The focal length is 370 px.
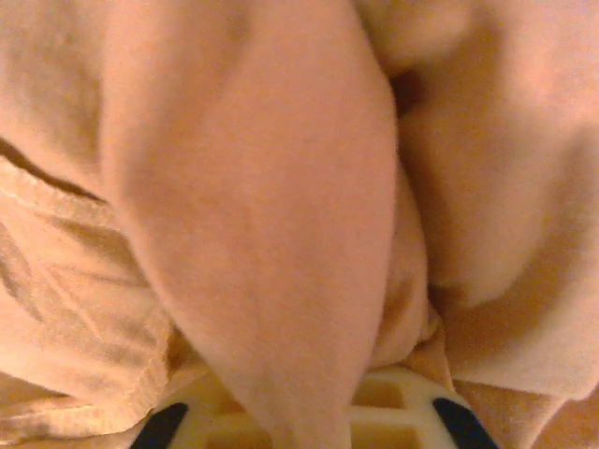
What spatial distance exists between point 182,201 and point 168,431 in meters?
0.04

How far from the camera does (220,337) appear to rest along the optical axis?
5.8 centimetres

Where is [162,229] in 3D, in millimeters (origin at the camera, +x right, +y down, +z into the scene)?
(-22, 1, 58)

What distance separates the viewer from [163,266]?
0.06 meters

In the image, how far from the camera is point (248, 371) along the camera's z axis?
0.06 metres

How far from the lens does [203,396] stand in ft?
0.22

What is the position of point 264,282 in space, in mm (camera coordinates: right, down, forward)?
(-6, 9, 57)

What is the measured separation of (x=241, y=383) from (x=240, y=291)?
0.01 metres

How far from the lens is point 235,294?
5.7 cm

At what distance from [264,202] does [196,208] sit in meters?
0.01

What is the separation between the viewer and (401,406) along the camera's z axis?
6.4 cm

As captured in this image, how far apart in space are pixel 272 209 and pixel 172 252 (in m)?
0.02

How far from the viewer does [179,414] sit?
0.199 ft

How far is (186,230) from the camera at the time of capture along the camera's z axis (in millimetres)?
58

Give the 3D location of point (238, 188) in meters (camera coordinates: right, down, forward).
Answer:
(-0.010, -0.006, 0.056)

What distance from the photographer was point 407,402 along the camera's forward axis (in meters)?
0.06
